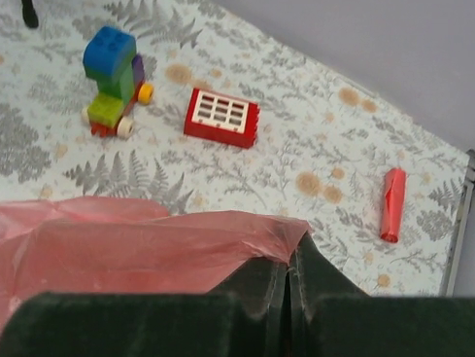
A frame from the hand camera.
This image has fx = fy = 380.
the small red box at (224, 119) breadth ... 7 centimeters
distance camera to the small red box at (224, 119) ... 54 centimeters
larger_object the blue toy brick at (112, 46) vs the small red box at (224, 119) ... The small red box
